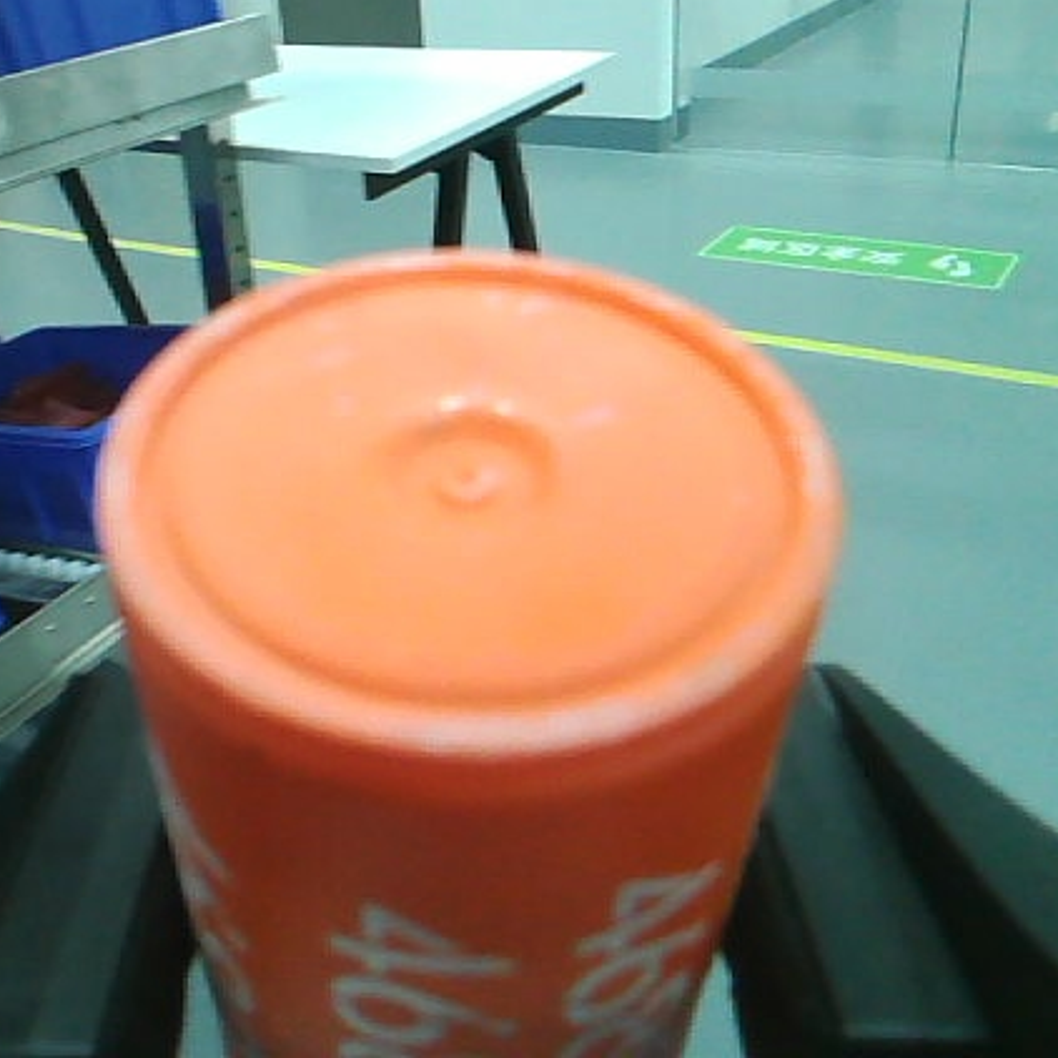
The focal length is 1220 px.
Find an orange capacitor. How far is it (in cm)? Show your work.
Position in the image: (472, 530)
Edge pixels: (134, 655), (803, 655)
Apparent size = 803 - 134 = 669 px
True size ≈ 4.1 cm
Distance from the camera = focal length * true size / apparent size = 1220 * 4.1 / 669 = 7.5 cm
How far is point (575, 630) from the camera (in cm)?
7.2
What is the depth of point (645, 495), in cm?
8.0
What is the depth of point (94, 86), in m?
1.122
